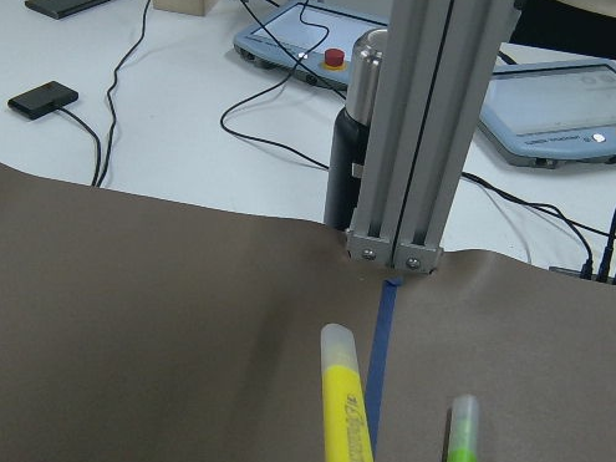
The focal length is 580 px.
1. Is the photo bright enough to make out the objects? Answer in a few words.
Yes, bright enough
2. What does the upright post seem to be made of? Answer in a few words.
Metal, probably aluminium
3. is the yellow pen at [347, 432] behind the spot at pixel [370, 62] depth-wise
No.
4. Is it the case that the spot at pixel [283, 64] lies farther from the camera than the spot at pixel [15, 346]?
Yes.
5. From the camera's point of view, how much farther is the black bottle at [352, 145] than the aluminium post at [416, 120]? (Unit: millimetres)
67 millimeters.
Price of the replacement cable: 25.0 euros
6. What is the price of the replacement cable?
The replacement cable costs 25.0 euros.
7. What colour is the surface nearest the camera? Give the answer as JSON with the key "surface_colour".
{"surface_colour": "brown"}
